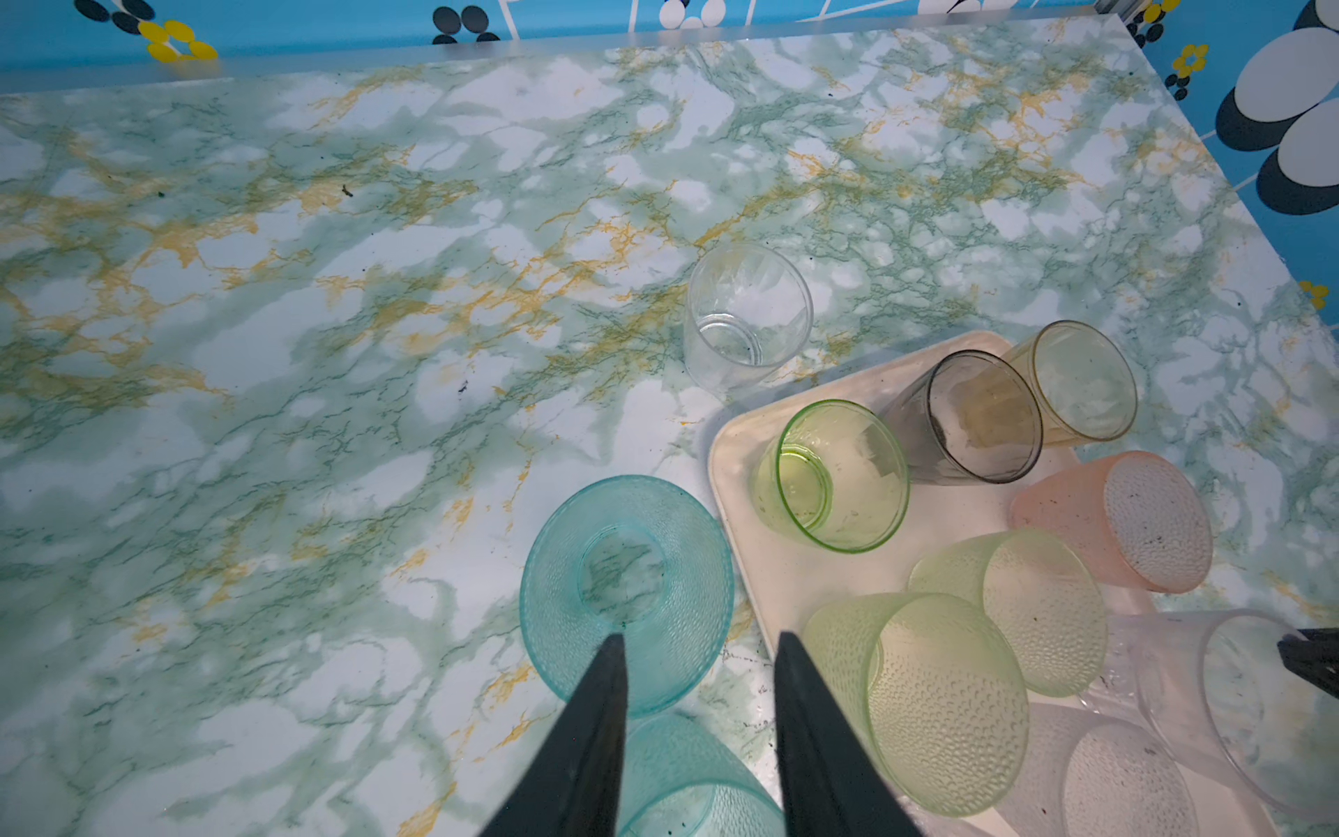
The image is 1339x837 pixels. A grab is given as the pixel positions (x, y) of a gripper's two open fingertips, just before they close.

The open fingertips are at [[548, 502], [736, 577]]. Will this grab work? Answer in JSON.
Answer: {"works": true}

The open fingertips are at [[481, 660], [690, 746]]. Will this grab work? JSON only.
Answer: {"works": false, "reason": "slips"}

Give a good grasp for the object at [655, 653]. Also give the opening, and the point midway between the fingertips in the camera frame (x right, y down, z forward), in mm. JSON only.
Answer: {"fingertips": [[607, 707], [644, 472]], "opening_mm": 90, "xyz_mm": [-31, 78, 204]}

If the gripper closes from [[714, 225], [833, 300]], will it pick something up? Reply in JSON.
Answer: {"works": false, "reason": "slips"}

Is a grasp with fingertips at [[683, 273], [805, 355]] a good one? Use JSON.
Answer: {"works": true}

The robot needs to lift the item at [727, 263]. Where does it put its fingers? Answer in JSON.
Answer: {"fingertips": [[677, 281], [802, 362]]}

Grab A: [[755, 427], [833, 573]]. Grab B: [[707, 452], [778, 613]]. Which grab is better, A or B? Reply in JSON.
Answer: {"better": "A", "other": "slips"}

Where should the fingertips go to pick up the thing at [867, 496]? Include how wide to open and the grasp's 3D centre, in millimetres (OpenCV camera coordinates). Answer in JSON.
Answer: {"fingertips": [[764, 424], [810, 566]], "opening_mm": 90, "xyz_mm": [59, 65, 312]}

